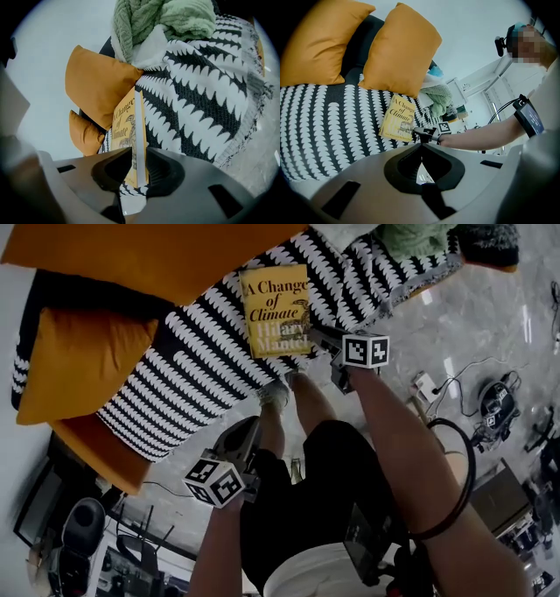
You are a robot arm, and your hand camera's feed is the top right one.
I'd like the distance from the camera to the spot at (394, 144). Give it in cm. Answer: roughly 27.1 centimeters
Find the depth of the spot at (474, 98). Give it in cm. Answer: roughly 314.6 centimeters
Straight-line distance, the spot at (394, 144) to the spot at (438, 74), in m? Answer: roughly 0.676 meters
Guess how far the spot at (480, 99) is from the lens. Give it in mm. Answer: roughly 3004 millimeters
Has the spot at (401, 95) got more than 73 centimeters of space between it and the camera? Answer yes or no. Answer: no
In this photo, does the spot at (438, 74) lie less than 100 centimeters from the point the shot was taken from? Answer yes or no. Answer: yes
